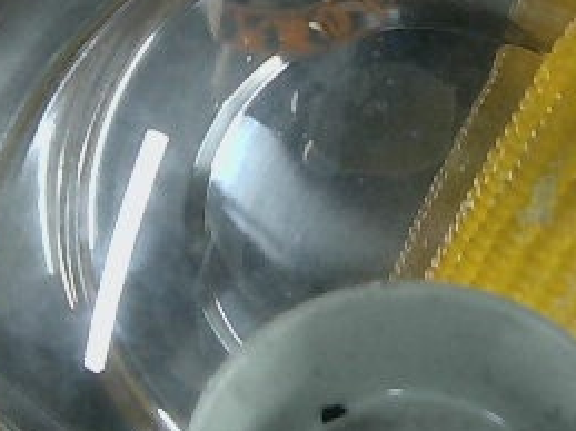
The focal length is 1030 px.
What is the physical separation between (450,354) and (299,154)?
14.9cm

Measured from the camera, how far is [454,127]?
0.30 meters

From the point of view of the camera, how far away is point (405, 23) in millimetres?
287

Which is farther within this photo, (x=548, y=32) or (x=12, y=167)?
(x=548, y=32)

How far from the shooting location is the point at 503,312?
0.16 metres

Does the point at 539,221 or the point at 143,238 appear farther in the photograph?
the point at 143,238

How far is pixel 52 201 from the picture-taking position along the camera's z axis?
27.5cm

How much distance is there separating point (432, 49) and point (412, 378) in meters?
0.15

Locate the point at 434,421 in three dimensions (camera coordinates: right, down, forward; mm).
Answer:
(21, 29, 149)

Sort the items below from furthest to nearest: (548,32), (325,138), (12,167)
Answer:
(325,138), (548,32), (12,167)

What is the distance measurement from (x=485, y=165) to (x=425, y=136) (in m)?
0.04

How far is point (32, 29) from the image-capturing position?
0.22 m

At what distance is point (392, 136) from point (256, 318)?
0.07 m

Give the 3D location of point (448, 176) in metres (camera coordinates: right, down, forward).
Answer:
(0.047, -0.011, 0.300)

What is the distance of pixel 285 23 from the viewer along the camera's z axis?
28.1 cm

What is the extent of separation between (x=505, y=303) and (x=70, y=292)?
0.16 meters

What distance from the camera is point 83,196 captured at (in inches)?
11.16

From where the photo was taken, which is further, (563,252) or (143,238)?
(143,238)

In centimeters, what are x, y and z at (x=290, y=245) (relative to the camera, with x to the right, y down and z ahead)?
(0.1, 0.9, 30.5)

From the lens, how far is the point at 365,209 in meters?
0.30

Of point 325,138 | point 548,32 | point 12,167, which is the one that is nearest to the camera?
point 12,167

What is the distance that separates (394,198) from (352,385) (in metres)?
0.15

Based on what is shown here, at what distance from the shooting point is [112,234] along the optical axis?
11.50 inches
